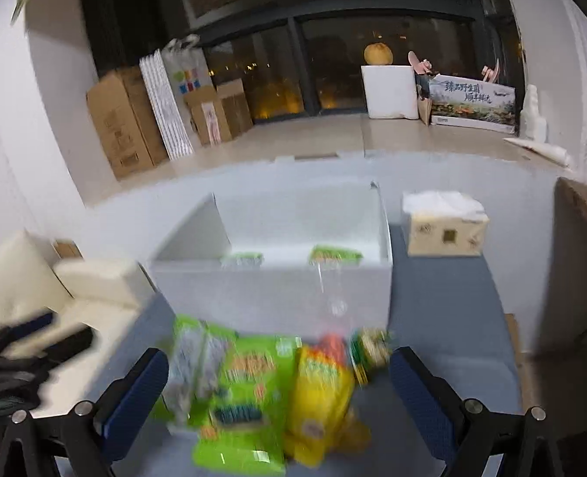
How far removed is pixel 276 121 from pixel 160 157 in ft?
1.528

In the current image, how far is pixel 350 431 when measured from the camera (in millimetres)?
189

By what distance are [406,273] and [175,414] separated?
35.4cm

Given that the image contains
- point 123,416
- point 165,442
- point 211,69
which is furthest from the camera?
point 211,69

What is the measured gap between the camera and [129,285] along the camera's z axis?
78.3 cm

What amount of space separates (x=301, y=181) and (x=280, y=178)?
46 millimetres

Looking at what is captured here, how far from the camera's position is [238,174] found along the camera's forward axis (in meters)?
0.569

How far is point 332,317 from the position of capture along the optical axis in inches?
10.92

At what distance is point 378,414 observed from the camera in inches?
8.51

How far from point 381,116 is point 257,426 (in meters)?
0.855

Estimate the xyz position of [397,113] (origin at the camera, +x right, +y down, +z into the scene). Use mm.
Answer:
(327, -399, 737)

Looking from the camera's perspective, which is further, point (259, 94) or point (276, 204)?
point (259, 94)

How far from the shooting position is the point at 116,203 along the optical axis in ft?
2.291

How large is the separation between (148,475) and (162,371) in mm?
239

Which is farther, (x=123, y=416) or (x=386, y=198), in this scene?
(x=386, y=198)

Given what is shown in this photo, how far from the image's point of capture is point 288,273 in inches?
9.87

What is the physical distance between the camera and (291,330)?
11.98 inches

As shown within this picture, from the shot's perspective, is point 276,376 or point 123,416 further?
point 276,376

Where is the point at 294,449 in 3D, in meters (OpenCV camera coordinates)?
(0.004, 0.172, 0.171)

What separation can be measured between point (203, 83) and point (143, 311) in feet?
2.972

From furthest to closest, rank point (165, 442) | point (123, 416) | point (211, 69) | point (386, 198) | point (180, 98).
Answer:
1. point (211, 69)
2. point (180, 98)
3. point (386, 198)
4. point (165, 442)
5. point (123, 416)

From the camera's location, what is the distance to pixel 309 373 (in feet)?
0.776

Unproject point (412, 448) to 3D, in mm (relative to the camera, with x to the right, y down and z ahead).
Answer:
(118, 190, 176)
